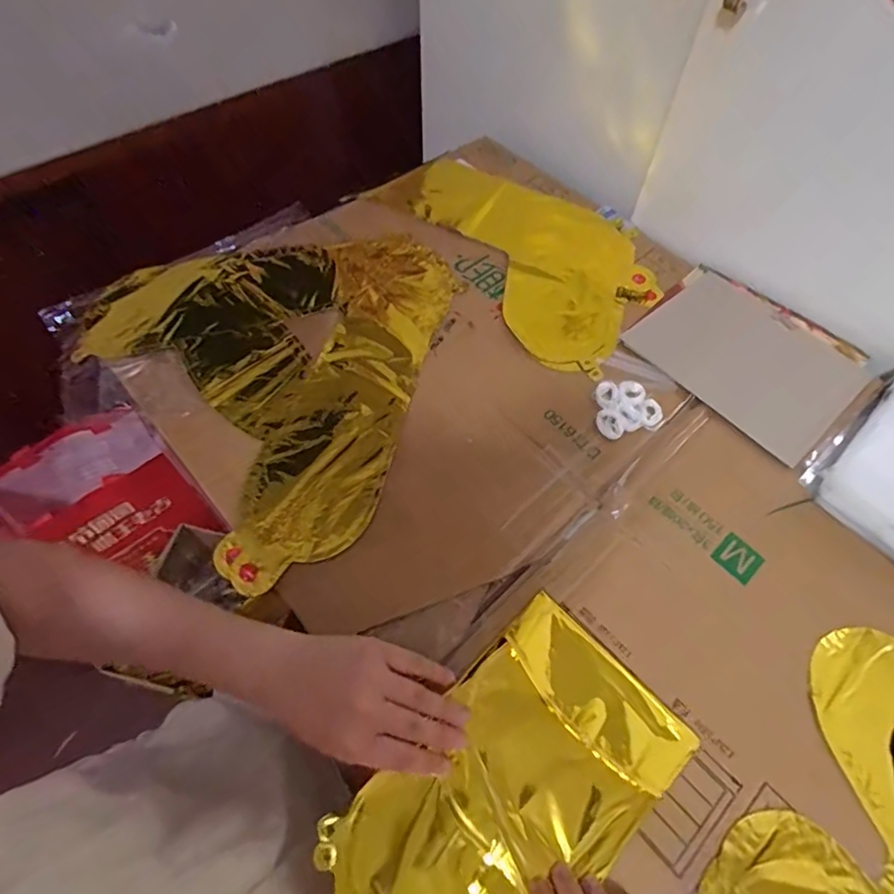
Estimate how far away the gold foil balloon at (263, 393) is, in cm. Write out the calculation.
Edges: (73, 352), (428, 352)
Real span ≈ 35.1 cm
Span in the image = 428 - 73 = 355 px
Focal length ≈ 540 px
Distance from the camera = focal length · real span / span in the image = 540 · 35.1 / 355 = 53.4 cm
